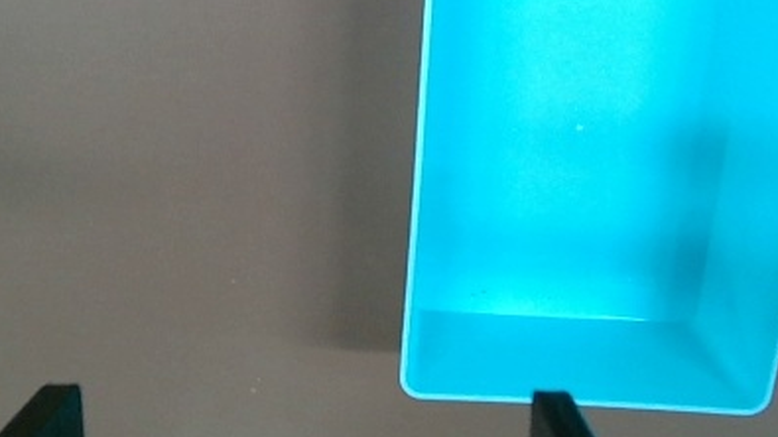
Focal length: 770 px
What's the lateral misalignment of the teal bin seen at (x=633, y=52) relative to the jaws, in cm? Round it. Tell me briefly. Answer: About 20 cm to the right.
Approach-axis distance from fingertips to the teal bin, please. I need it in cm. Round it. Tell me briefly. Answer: 38 cm from the fingertips.
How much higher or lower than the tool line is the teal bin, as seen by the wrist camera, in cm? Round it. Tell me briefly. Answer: Just 7 cm up.
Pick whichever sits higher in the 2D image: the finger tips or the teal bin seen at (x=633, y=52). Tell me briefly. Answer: In the 2D image, the teal bin seen at (x=633, y=52) appears higher than the finger tips.
